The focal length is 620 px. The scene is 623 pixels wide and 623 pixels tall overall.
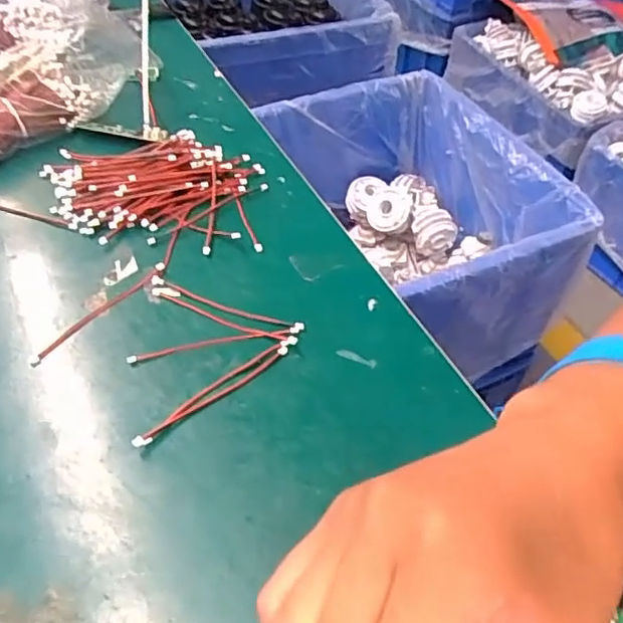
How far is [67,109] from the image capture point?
0.52 meters

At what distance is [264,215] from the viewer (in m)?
0.47

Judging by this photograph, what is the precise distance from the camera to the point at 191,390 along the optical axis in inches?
14.54

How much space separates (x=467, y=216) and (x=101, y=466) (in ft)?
2.60

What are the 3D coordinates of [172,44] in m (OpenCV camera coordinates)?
(-0.140, -0.268, 0.626)

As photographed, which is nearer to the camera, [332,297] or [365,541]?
[365,541]

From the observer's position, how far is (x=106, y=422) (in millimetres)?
350

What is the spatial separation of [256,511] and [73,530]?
0.09 meters

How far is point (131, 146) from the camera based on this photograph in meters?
0.52

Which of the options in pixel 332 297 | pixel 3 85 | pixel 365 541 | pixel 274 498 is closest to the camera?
pixel 365 541

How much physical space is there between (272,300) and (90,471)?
0.510 ft

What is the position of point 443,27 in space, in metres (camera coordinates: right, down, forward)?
(0.365, -0.784, 1.721)

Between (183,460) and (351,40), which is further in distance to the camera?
(351,40)

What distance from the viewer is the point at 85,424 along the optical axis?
0.35 metres

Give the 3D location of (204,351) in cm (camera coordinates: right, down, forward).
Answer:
(-6.7, 2.5, 38.8)

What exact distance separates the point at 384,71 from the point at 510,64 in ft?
1.83

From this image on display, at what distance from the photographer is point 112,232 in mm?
452

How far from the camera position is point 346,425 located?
0.36 metres

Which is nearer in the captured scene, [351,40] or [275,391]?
[275,391]

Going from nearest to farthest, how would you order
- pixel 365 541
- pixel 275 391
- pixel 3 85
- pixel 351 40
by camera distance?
pixel 365 541
pixel 275 391
pixel 3 85
pixel 351 40

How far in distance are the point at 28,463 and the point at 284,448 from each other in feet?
0.45

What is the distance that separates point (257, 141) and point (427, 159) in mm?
532

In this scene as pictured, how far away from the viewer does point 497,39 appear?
1.60 meters
